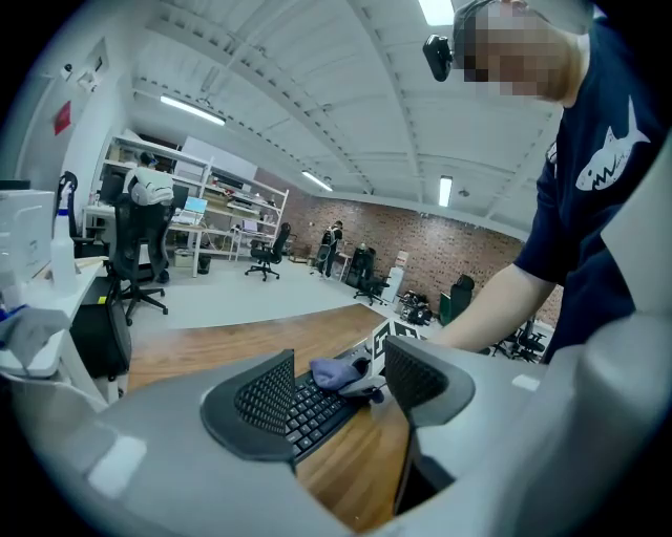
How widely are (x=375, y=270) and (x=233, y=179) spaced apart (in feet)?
14.191

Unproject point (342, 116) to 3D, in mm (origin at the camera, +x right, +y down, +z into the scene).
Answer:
(89, -2208, 1869)

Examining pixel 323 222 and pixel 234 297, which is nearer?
pixel 234 297

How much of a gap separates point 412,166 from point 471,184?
1.291 meters

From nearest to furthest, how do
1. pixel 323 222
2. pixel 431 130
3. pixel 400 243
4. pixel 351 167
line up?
pixel 431 130 < pixel 351 167 < pixel 400 243 < pixel 323 222

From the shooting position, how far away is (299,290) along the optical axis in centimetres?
287.6

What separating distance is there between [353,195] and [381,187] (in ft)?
3.100

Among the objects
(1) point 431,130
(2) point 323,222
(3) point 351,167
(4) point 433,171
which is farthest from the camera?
(2) point 323,222

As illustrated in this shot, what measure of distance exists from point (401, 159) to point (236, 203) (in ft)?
11.667

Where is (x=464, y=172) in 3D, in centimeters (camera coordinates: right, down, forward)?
(225.1, -160.9, 210.8)

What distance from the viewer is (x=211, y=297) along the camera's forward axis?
1.644 m

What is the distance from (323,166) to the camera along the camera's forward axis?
383.2cm

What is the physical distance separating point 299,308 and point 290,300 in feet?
0.853

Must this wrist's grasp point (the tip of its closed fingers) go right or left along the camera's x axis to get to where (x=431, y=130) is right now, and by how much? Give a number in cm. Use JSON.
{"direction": "right", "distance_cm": 128.1}

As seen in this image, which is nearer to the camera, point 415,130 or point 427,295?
point 415,130

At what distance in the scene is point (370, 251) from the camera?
319.7 centimetres

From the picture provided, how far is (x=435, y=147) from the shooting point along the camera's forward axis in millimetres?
1884

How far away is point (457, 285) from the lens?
1.568 metres

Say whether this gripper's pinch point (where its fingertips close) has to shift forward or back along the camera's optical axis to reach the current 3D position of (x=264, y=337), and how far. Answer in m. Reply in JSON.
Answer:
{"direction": "forward", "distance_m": 0.313}

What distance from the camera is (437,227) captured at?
3549 mm

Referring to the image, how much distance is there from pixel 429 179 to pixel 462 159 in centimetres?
94.9

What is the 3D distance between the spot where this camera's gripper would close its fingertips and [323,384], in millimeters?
257

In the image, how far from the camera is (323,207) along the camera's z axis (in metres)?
5.417

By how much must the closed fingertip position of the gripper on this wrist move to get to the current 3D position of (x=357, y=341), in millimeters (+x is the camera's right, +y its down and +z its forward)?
(68, 236, 438)

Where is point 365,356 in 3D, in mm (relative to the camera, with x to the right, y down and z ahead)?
(61, 194, 300)

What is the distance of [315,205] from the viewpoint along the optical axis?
18.468 feet

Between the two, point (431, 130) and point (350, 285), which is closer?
point (431, 130)
